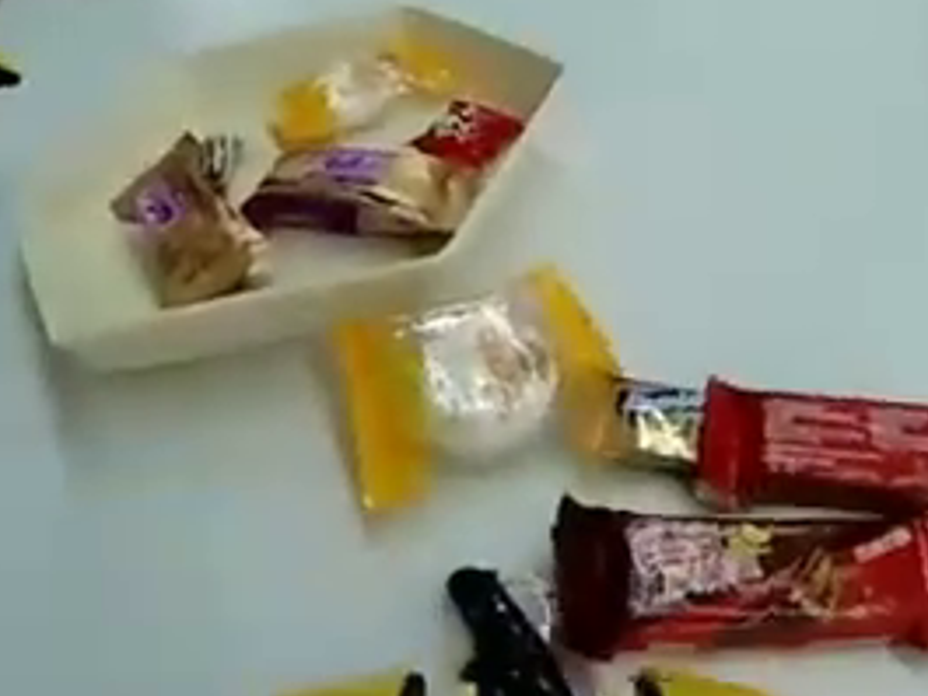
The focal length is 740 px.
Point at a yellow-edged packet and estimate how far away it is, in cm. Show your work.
Location: (460, 382)
Edge pixels: (348, 423), (610, 347)
Size in the image = sqrt((610 - 348)^2 + (423 - 347)^2) = 273 px
Actual size: about 6.8 cm
Distance = focal length * actual size / size in the image = 740 * 6.8 / 273 = 18.4 cm
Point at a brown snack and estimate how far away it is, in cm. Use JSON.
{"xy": [344, 190], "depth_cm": 22.8}
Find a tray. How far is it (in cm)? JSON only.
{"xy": [64, 215], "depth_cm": 25.1}
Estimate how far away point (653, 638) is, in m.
0.14
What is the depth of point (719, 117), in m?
0.29
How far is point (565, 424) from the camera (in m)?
0.18
